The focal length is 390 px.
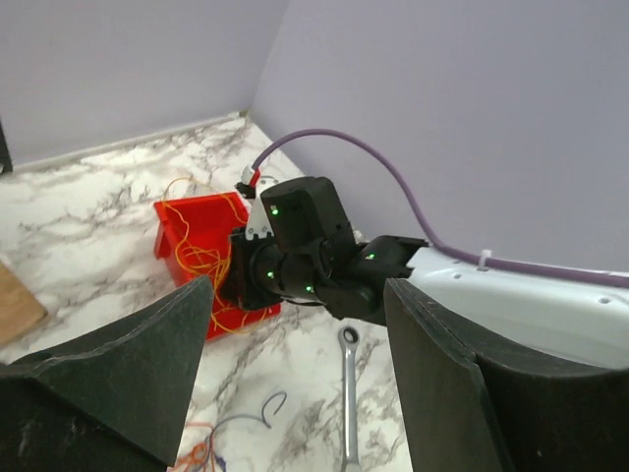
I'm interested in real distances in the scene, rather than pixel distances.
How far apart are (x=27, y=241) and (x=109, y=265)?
97mm

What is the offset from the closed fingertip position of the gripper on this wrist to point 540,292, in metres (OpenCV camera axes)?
(0.157, 0.016, 0.110)

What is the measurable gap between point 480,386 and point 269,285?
14.47 inches

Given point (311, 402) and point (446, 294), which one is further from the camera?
point (311, 402)

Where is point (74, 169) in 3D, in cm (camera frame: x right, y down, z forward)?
(-35.3, -10.3, 55.4)

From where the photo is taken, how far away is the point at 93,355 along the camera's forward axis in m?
0.07

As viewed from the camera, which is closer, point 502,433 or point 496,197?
point 502,433

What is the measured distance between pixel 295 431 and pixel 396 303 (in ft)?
1.33

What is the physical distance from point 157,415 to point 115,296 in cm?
43.2

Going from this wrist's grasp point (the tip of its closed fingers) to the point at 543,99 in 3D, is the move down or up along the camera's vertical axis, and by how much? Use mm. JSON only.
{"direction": "up", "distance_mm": 205}

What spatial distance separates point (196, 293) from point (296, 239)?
23.8cm

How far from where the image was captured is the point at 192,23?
1.840 feet

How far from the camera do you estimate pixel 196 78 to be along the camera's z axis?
0.65 meters

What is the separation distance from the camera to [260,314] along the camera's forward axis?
519 millimetres

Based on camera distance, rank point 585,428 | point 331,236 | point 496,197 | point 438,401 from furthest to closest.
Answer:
point 496,197, point 331,236, point 438,401, point 585,428

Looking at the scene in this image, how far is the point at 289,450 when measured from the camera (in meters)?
0.46

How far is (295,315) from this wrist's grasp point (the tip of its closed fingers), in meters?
0.44

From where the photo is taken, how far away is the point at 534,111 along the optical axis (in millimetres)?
518

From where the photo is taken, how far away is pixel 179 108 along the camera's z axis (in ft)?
2.22

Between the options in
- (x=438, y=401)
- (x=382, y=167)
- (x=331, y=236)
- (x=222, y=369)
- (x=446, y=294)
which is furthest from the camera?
(x=382, y=167)

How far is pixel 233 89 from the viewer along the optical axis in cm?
74.5

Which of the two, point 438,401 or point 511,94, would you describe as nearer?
point 438,401

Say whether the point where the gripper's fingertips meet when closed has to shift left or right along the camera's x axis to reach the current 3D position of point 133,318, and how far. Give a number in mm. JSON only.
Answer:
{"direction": "left", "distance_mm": 42}

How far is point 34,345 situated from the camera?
0.41 m

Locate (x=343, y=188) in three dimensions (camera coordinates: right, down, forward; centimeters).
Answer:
(5.3, -10.5, 77.1)

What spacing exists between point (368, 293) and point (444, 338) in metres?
0.24

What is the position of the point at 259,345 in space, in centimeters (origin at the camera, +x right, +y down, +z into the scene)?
(-7.8, 14.2, 52.2)
